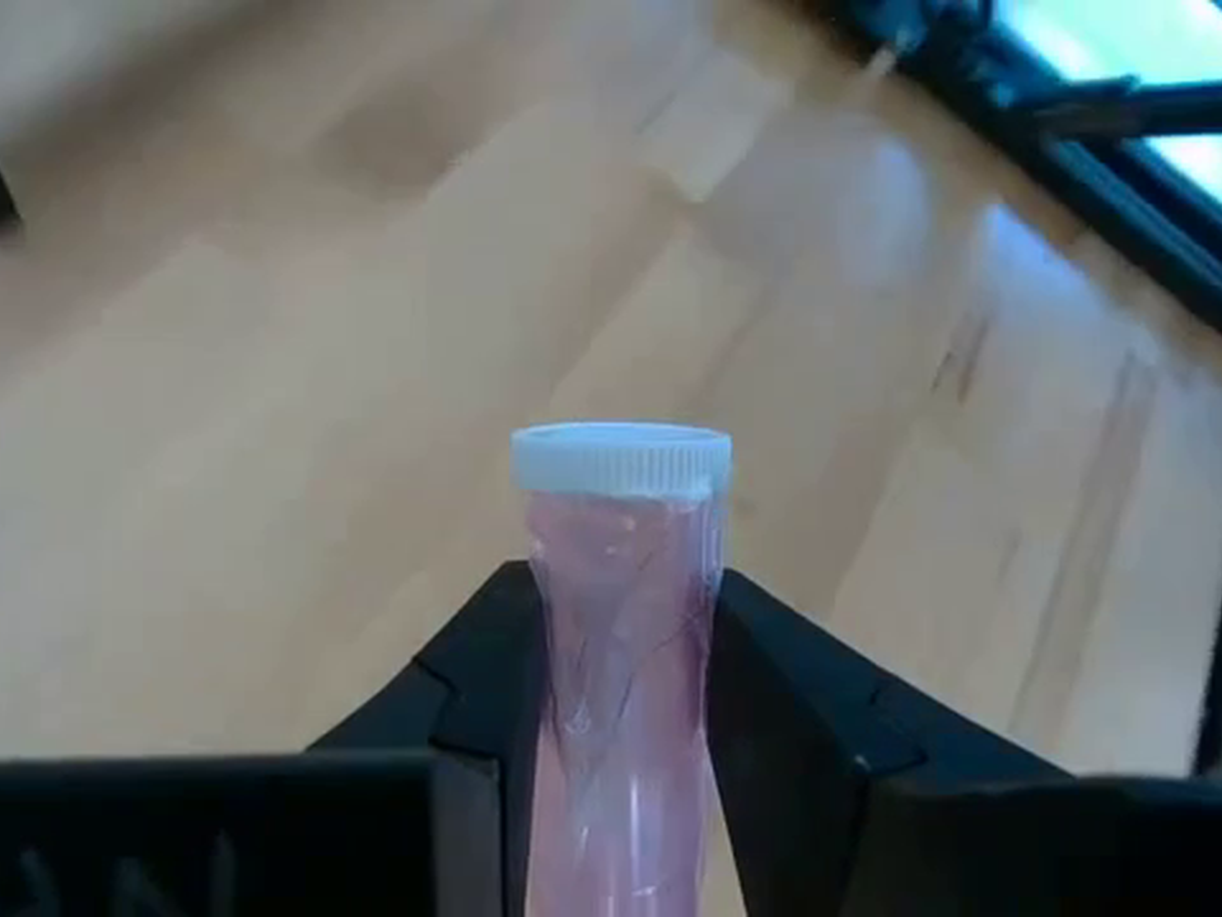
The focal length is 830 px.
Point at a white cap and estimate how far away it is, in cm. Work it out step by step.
Position in the image: (622, 459)
Opposite edges: (512, 463), (731, 463)
Span in pixels = 731 − 512 = 219 px
Actual span ≈ 2.6 cm
Distance from the camera = focal length × actual span / span in pixels = 830 × 2.6 / 219 = 9.9 cm
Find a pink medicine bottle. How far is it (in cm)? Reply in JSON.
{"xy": [622, 612], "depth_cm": 9.9}
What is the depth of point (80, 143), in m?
0.304
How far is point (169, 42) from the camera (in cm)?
28.9
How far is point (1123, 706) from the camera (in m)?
0.364
